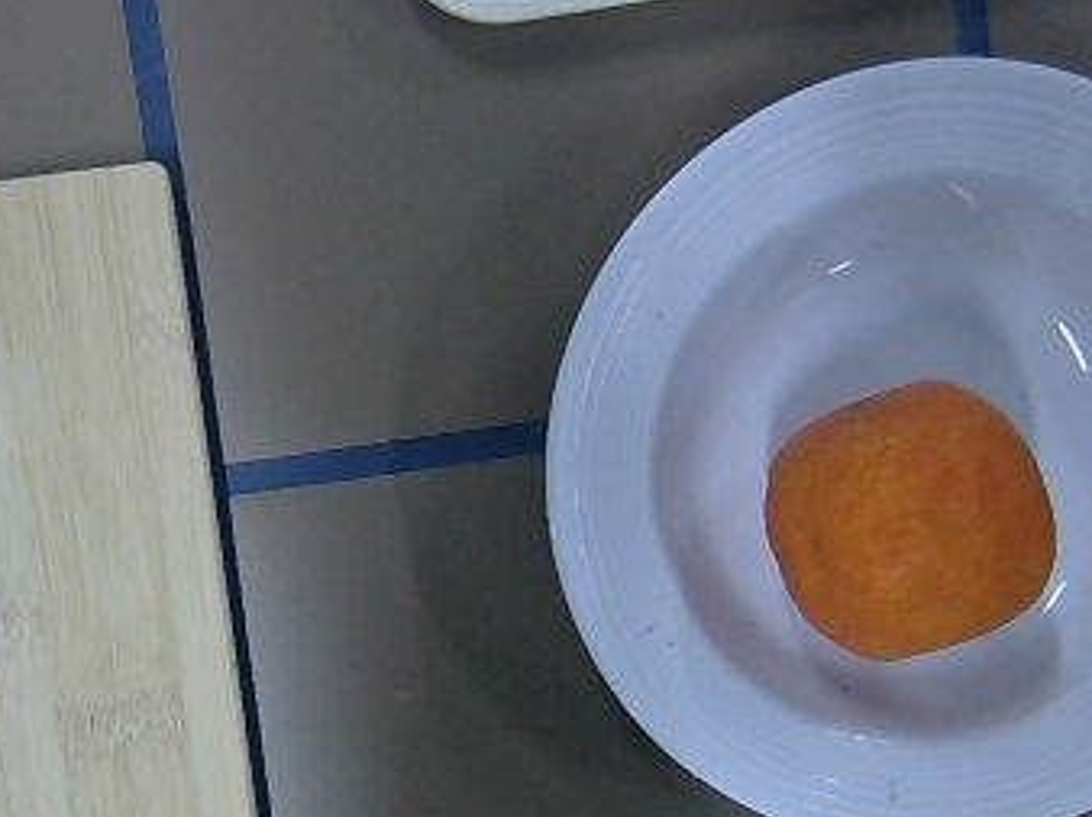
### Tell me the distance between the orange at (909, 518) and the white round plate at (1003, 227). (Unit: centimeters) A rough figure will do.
10 cm.

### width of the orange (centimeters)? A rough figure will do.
7 cm.

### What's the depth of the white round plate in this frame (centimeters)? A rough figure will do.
43 cm.

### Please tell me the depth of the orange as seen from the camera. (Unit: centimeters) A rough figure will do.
40 cm.

